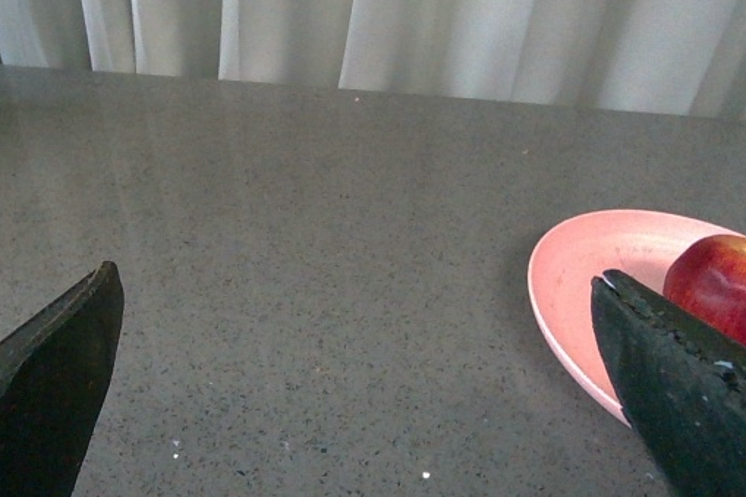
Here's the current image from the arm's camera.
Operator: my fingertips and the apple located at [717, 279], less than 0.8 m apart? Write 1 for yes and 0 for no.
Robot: 1
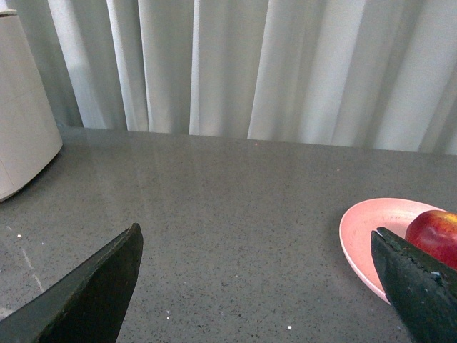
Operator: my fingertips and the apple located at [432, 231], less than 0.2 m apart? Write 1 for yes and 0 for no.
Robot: 0
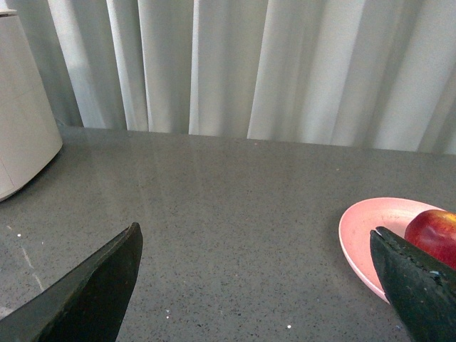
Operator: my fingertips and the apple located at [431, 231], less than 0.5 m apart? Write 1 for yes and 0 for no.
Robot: 1
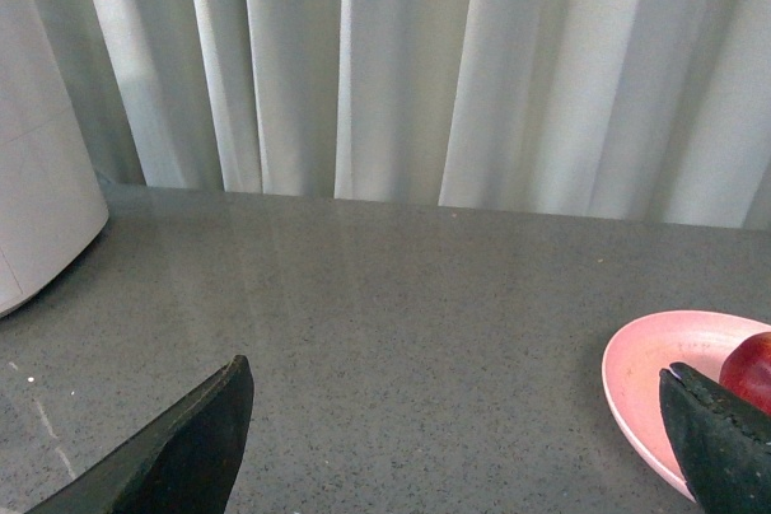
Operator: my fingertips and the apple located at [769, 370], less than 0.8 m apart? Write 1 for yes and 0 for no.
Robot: 1
